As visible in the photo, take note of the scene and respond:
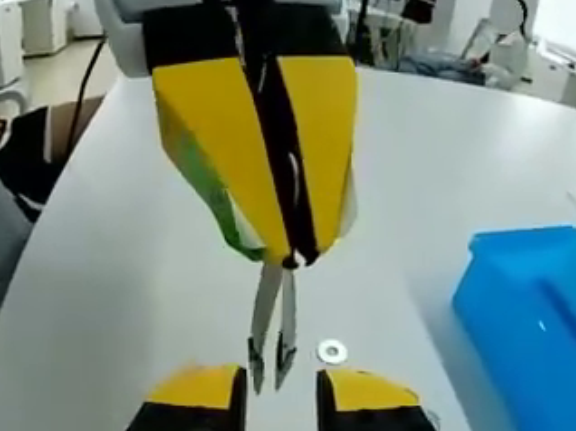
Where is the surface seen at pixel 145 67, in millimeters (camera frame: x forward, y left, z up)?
(88, 36, 37)

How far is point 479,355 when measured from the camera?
0.205 metres

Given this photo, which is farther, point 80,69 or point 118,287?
point 80,69

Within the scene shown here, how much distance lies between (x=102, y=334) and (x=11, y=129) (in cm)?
82.2

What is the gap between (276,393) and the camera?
17.7 cm

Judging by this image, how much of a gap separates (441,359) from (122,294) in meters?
0.194

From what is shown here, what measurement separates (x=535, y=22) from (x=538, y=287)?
15.472 ft

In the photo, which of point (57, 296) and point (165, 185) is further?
point (165, 185)

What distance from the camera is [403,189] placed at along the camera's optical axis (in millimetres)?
354

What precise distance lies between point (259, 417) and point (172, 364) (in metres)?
0.053

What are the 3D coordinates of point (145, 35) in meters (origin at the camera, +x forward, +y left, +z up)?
(0.082, 0.035, 0.044)

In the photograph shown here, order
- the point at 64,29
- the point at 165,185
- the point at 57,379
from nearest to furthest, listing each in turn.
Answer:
the point at 57,379 < the point at 165,185 < the point at 64,29

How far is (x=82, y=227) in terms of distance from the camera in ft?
0.836

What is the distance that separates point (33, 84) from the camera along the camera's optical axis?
8.155 feet

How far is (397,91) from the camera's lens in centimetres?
62.2

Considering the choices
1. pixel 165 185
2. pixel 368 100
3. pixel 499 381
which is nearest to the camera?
pixel 499 381

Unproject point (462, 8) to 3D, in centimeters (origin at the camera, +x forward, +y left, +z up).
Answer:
(351.8, -197.8, 230.4)

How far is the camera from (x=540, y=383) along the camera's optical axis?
0.499 feet

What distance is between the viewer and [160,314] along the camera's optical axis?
208mm

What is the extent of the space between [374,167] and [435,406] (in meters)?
0.254

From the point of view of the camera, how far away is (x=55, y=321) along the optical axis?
0.613 feet

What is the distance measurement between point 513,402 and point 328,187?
0.607 ft

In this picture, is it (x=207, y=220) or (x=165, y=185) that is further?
(x=165, y=185)
